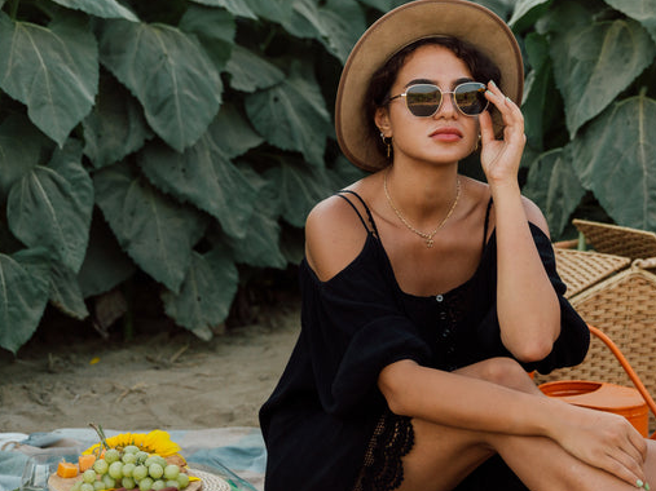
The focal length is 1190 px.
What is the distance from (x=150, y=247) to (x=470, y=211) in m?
1.98

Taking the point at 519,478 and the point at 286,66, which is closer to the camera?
the point at 519,478

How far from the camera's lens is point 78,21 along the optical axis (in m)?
4.27

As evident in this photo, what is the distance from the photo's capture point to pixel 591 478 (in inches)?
94.5

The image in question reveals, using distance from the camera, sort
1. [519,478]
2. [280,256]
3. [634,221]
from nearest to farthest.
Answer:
1. [519,478]
2. [634,221]
3. [280,256]

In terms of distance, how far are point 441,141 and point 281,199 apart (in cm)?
249

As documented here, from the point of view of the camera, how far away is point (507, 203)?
2.69m

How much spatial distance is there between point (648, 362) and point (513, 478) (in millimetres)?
1060

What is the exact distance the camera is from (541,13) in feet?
14.5

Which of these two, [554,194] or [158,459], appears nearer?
[158,459]

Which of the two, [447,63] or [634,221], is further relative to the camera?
[634,221]

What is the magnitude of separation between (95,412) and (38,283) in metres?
0.48

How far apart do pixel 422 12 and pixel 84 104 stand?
1685 millimetres

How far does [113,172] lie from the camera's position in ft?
15.2

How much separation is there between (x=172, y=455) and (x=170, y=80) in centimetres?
192

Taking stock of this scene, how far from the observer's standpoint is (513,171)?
2.69 m

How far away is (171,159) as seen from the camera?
4.66 metres

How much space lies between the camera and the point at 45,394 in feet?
14.1

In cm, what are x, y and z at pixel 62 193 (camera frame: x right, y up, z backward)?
(-92, 19, -424)

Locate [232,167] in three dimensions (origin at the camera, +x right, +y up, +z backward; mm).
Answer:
(-385, 318, -4856)

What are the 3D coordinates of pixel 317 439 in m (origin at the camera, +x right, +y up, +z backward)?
(-0.02, -0.44, -2.75)

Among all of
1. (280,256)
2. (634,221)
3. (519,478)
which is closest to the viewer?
(519,478)

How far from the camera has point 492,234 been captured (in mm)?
2876
